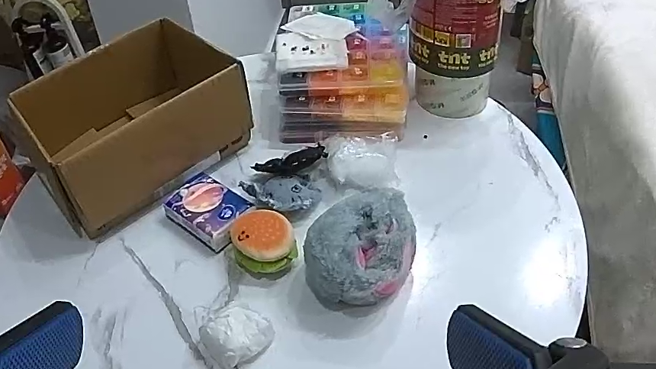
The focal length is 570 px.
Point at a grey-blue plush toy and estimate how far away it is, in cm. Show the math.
Position in the image: (359, 250)
Edge pixels: (359, 192), (359, 305)
Apparent size = 305 − 192 = 113 px
Real size ≈ 8.4 cm
Distance = focal length × real size ÷ apparent size = 570 × 8.4 ÷ 113 = 42.4 cm
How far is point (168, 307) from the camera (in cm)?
45.1
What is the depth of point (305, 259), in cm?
42.7
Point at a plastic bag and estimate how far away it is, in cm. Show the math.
Position in the image: (363, 163)
Edge pixels: (327, 163), (394, 161)
Apparent size = √((394 − 327)² + (163 − 161)²) = 67 px
Real size ≈ 6.0 cm
Distance = focal length × real size ÷ apparent size = 570 × 6.0 ÷ 67 = 51.0 cm
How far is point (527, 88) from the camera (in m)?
1.716
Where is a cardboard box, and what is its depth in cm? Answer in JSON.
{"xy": [104, 163], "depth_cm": 47.8}
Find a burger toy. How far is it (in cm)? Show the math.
Position in the image: (262, 236)
Edge pixels: (257, 209), (270, 274)
Apparent size = √((270 − 257)² + (274 − 209)²) = 66 px
Real size ≈ 5.6 cm
Distance = focal length × real size ÷ apparent size = 570 × 5.6 ÷ 66 = 48.4 cm
